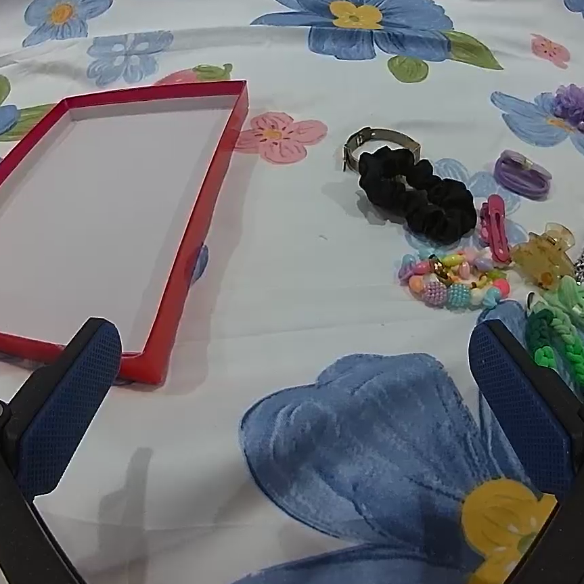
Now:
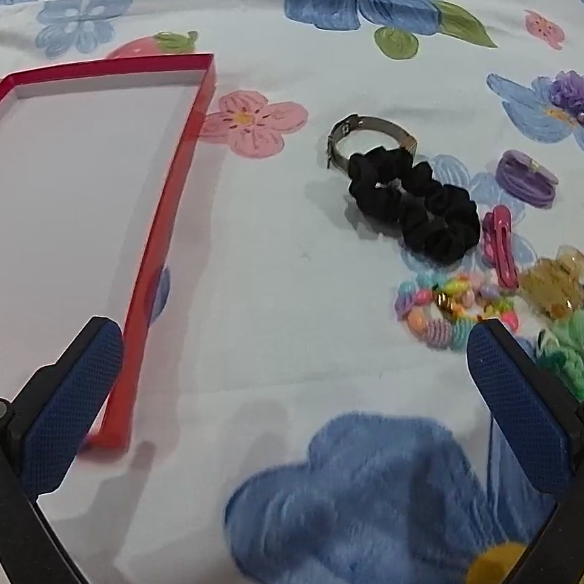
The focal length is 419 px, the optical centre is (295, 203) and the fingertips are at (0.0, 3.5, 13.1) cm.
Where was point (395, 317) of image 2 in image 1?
[398, 283]
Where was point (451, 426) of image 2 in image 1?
[442, 359]
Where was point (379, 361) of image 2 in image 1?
[382, 314]
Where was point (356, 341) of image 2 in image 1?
[363, 299]
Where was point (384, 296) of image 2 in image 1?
[388, 266]
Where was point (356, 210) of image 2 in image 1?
[366, 201]
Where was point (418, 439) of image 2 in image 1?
[412, 368]
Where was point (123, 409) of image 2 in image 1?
[161, 353]
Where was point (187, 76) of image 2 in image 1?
[222, 100]
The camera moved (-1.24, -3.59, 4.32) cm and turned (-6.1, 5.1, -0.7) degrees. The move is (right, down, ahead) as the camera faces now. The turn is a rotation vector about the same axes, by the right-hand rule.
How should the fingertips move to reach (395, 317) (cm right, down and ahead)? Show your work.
Match in image 1: (398, 283)
Lens distortion: small
With the camera's turn undone = (398, 283) rotated by (6.1, -5.1, 0.7) degrees = (357, 237)
Parallax in y = 237 - 317 = -80 px
Pixels from centre = 237 - 203 = 34 px
Depth = (focal length * move down - pixels from centre * move ahead) / parallax = (419 * (-3.59) - 34 * 4.32) / (-80) = (-1504.21 - 146.88) / (-80) = -1651.09 / (-80) = 20.6 cm
Right of the camera ~ 5.2 cm
Down from the camera ~ 5.9 cm
From the fingertips = (right, down, depth) - fingertips = (5.2, 5.9, 20.6) - (0.0, 3.5, 13.1) = (5.2, 2.4, 7.5) cm
Between the fingers? no
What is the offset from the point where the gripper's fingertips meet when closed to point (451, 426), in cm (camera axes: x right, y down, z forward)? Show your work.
Match in image 1: (442, 359)
Lens distortion: too large to triangulate
Estimated depth ~ 15.0 cm
Right of the camera ~ 6.6 cm
Down from the camera ~ 9.4 cm
From the fingertips = (right, down, depth) - fingertips = (6.6, 9.4, 15.0) - (0.0, 3.5, 13.1) = (6.6, 5.9, 1.9) cm
Between the fingers? no
